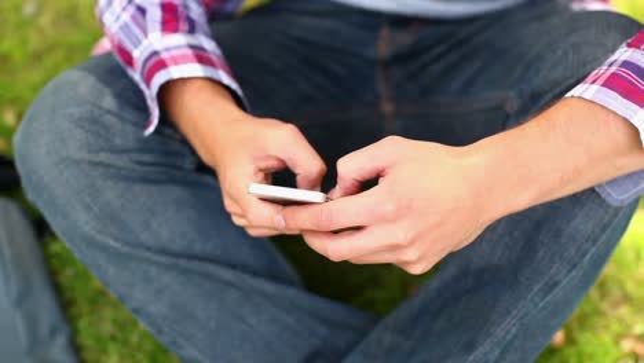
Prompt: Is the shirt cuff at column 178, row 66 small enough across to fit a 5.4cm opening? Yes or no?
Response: No

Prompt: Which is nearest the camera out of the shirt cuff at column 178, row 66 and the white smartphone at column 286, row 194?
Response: white smartphone

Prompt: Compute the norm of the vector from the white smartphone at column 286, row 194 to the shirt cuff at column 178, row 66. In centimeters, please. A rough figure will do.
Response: 25

